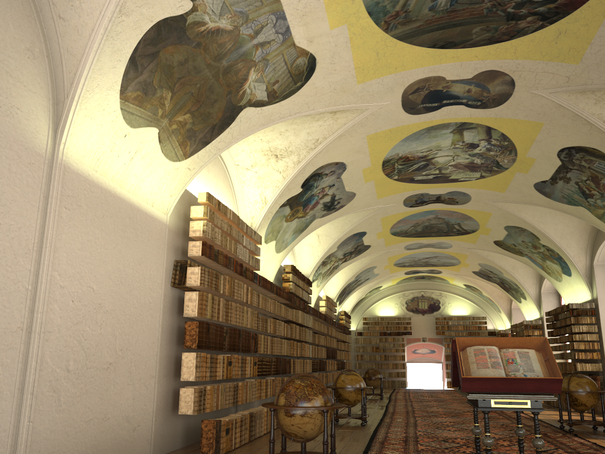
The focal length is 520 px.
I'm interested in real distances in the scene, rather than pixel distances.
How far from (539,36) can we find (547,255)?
538 inches

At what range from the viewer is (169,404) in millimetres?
9559

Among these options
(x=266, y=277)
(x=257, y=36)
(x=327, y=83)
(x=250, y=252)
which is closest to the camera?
(x=257, y=36)

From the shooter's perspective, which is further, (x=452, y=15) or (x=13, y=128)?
(x=452, y=15)

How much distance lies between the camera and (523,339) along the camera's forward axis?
742 centimetres

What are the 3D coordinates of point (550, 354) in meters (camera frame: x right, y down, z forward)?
(3.36, 1.58, 7.09)

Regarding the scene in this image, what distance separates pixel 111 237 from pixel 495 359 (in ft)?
18.7

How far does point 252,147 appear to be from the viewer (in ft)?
41.7

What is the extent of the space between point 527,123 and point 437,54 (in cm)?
387

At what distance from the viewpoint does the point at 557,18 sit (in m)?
8.98

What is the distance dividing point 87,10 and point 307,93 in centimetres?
493

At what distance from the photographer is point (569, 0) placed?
8.52 m

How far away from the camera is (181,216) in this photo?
10.4 meters

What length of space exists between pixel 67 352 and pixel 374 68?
24.8 feet

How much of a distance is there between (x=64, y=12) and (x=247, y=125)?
4.28 m

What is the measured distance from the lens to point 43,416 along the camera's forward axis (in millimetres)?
6117

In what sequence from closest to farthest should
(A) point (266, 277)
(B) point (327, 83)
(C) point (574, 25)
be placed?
1. (C) point (574, 25)
2. (B) point (327, 83)
3. (A) point (266, 277)

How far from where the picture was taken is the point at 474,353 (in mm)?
7284

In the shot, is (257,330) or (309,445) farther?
(257,330)

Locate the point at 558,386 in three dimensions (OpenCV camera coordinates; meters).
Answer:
(3.31, 1.93, 6.77)

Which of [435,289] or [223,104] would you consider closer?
[223,104]

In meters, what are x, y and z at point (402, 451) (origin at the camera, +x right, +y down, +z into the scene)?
(1.85, 3.94, 9.66)

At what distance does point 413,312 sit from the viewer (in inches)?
1481
